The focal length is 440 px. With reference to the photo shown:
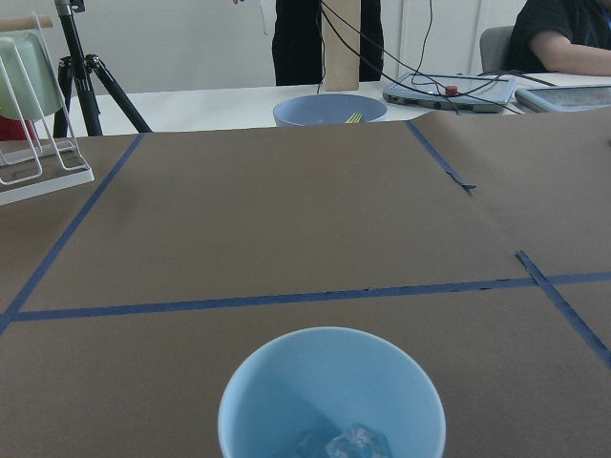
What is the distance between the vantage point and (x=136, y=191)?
497mm

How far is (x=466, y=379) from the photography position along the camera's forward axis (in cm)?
26.7

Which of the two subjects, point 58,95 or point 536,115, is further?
point 536,115

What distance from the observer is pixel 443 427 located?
0.16m

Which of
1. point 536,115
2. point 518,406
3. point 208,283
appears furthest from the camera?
point 536,115

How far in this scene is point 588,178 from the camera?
49.1cm

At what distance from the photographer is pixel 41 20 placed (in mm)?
470

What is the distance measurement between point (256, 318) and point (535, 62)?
4.823ft

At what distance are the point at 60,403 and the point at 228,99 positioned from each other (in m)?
1.03

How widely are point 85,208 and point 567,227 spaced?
18.77 inches

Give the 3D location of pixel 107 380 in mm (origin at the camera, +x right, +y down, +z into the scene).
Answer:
(-123, 92, 275)

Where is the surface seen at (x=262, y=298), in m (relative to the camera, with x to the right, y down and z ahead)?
(-0.033, 0.051, 0.336)

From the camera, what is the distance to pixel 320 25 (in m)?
1.19

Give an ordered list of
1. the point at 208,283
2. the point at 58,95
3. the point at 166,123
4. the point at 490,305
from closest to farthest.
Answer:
the point at 490,305
the point at 208,283
the point at 58,95
the point at 166,123

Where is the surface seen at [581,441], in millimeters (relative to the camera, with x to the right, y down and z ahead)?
(144, 110, 230)

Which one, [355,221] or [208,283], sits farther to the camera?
[355,221]

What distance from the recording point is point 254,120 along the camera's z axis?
102.7 centimetres

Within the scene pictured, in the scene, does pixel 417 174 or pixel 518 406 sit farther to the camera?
pixel 417 174

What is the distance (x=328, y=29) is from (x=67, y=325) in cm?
104.1

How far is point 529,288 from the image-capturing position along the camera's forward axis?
0.34 metres

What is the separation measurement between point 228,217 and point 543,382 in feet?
0.99

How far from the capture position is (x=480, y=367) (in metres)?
0.27

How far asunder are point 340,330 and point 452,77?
1160 mm
